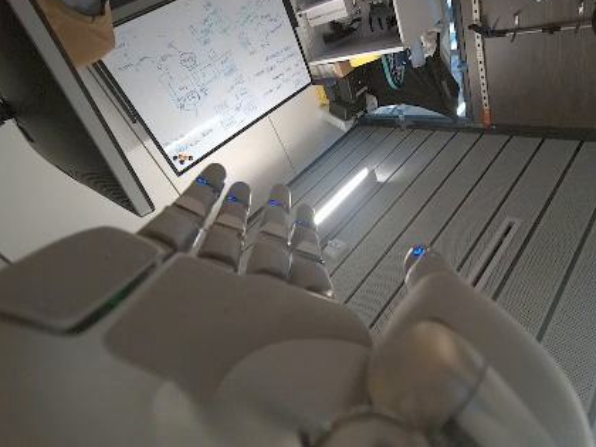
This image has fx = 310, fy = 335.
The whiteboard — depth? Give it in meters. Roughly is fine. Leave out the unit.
1.82

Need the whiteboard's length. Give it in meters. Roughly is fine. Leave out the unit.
1.07

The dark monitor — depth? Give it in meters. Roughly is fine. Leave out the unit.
0.40

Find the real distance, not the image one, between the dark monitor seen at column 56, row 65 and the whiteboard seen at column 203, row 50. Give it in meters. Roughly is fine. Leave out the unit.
1.61

